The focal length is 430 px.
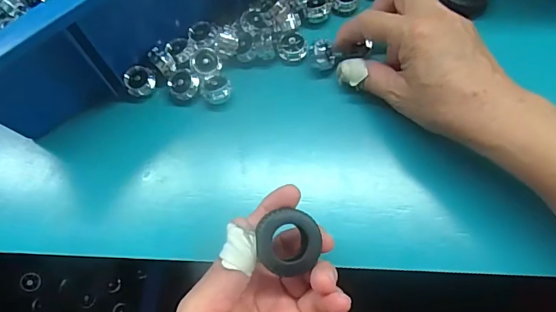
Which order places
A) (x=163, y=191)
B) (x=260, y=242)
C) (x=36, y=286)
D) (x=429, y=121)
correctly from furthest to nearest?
1. (x=36, y=286)
2. (x=163, y=191)
3. (x=429, y=121)
4. (x=260, y=242)

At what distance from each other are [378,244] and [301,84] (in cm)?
14.2

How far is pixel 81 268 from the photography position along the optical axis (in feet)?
1.678

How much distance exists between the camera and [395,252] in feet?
0.990

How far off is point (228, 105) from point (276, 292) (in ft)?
0.509

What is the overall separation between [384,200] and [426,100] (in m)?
0.079

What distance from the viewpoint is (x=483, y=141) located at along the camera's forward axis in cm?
26.7

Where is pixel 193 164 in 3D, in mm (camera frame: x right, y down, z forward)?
(-65, 7, 334)

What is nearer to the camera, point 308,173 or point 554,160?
point 554,160

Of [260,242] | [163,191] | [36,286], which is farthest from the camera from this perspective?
[36,286]

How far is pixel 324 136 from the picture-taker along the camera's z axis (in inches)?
13.33

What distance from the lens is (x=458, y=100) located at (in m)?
0.271

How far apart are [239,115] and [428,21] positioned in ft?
0.506

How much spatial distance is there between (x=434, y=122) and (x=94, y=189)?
10.00 inches

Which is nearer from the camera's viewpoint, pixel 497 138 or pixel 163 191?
pixel 497 138

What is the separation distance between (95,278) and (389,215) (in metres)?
0.366

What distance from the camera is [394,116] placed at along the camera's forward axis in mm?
333

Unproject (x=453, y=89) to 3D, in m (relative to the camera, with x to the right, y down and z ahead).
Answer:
(0.111, -0.042, 0.272)

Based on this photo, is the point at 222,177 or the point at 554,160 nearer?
the point at 554,160

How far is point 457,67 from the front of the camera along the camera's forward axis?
0.896 feet

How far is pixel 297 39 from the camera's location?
1.166ft

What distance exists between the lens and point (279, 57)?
0.362 meters

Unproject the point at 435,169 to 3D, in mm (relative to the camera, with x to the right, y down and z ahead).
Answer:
(116, 10, 316)
